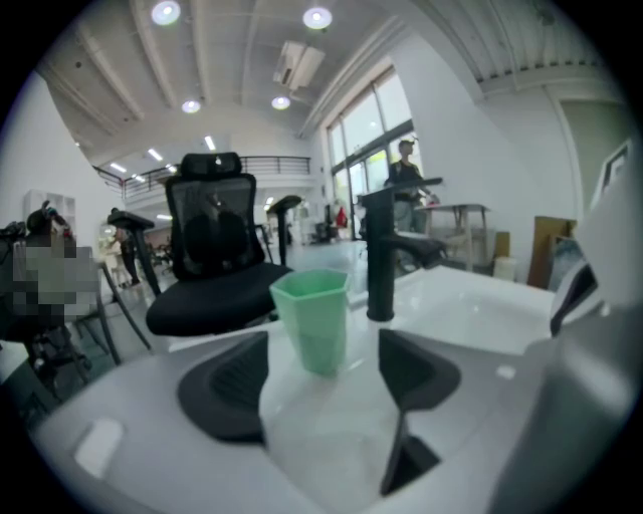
Give me the range from the camera to the spot at pixel 365,131. Measure in metres.
The spot at pixel 365,131 appears at a camera distance of 3.30 m.
Guess how far the faucet located at 381,256 is from the lens. Measure in metres.
The z-distance from the camera to the faucet located at 381,256 is 0.18 m.
How far is it from the black office chair located at 216,272 over to the cup located at 313,320 (metres)?
The 3D distance between the black office chair located at 216,272 and the cup located at 313,320 comes to 0.76 m.
Tell me the distance between the camera and the black office chair located at 216,272. Measure in metres.
From where the picture was taken, the black office chair located at 216,272 is about 0.66 m away.
For the cup located at 313,320 and the spot at pixel 317,143, whose distance to the camera is larger?
Given the cup located at 313,320 and the spot at pixel 317,143, the farther one from the lens is the spot at pixel 317,143.
ok so the spot at pixel 209,296 and the spot at pixel 320,243, which one is further away from the camera in this shot
Comparing the spot at pixel 209,296 with the spot at pixel 320,243, the object at greater depth is the spot at pixel 320,243.
